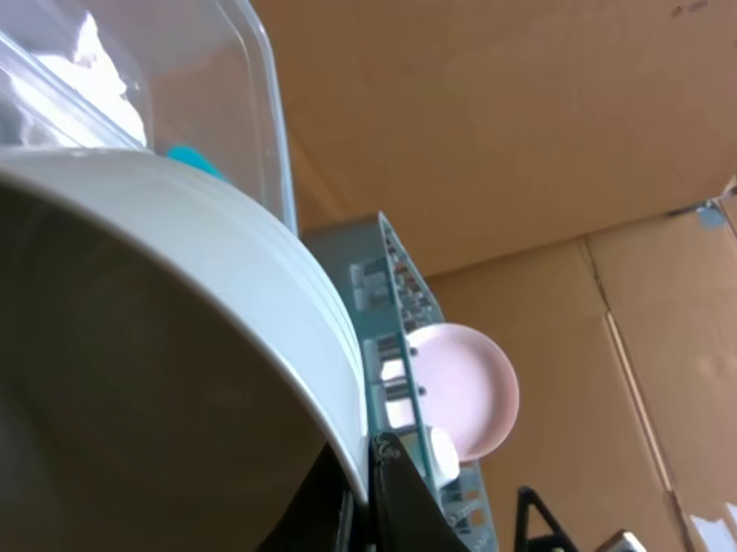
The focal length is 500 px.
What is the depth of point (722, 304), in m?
1.059
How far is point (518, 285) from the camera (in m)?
1.212
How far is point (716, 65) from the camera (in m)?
0.717
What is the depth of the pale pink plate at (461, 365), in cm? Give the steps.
Physical size ~ 18.0 cm
Edge pixels: (454, 324), (481, 456)
Size in pixels = sqrt((481 - 454)**2 + (456 - 324)**2) = 135 px
Distance from the camera = focal length * physical size / size in pixels = 500 * 18.0 / 135 = 66.7 cm
